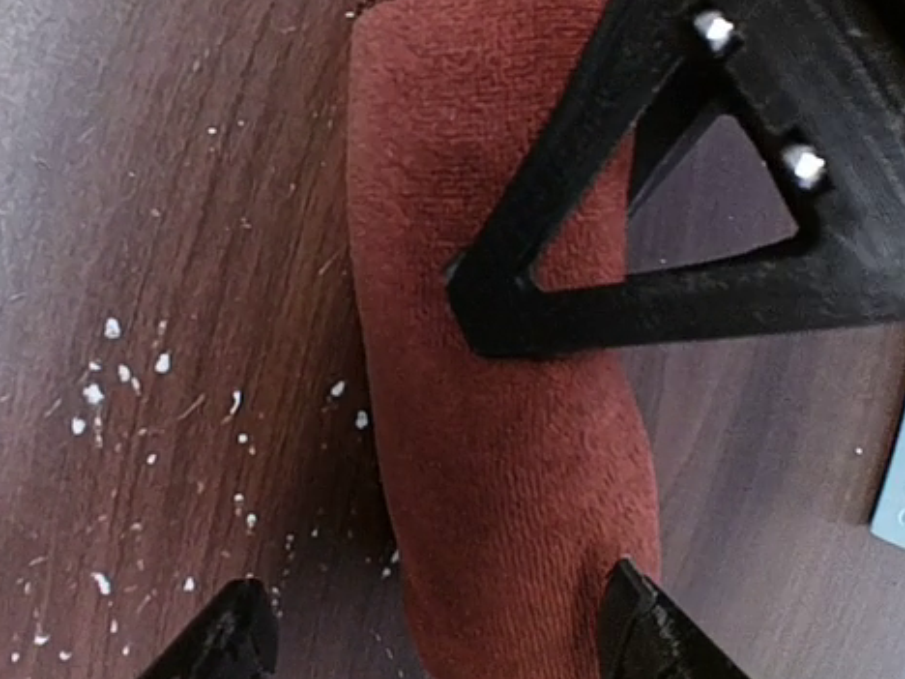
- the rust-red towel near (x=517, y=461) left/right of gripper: right
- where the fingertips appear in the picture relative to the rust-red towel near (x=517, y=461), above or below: below
